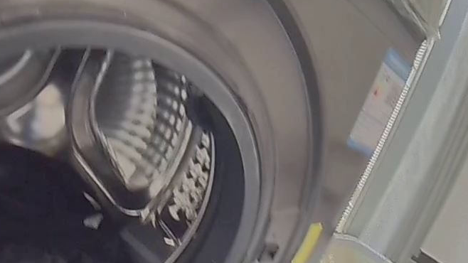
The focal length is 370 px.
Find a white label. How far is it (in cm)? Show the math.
Location: (390, 80)
Endpoints: (359, 150), (402, 56)
Size in pixels = sqrt((402 - 359)^2 + (150 - 56)^2) = 103 px
Physical size: about 11.2 cm
Distance from the camera = focal length * physical size / size in pixels = 370 * 11.2 / 103 = 40.2 cm
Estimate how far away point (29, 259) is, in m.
0.370
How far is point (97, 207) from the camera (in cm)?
55.7
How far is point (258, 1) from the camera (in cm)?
24.9
